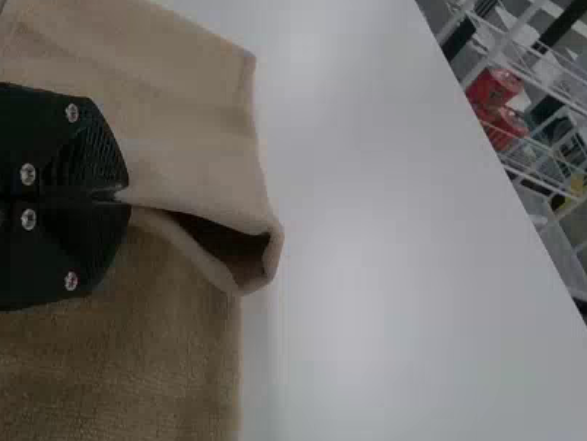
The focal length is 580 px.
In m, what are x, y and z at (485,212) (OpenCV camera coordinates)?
(0.184, -0.008, 0.544)

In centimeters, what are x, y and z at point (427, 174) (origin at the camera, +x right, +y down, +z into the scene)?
(12.6, -4.4, 53.7)

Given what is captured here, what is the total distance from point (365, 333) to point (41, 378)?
0.636 feet

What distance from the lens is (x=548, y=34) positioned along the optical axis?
2.140m

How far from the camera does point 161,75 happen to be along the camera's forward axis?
1.318 ft

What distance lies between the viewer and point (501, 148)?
1.781 m

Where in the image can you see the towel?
(139, 64)

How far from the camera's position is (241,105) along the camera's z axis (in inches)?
16.88

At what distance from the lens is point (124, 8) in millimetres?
417

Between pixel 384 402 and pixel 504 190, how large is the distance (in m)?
0.333

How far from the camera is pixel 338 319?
365mm

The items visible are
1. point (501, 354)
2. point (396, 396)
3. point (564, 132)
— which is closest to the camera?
point (396, 396)

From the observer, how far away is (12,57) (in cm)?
33.6

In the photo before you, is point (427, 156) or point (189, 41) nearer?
point (189, 41)

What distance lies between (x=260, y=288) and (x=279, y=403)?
6.3cm

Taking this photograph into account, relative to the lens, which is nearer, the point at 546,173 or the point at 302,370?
the point at 302,370

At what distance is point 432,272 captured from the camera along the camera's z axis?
0.443 meters

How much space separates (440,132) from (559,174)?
69.31 inches
